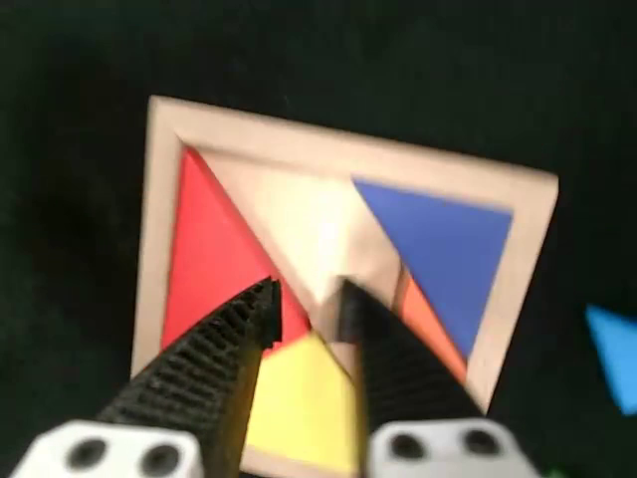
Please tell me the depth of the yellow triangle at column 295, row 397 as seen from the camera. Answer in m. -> The depth is 0.166 metres.
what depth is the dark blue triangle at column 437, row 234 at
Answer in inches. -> 5.9 inches or so.
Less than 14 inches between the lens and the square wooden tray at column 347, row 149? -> Yes.
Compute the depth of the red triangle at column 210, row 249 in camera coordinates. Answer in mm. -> I'd estimate 156 millimetres.
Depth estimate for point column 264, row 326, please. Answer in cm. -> The depth is 12.1 centimetres.
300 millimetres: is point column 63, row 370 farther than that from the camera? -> No.
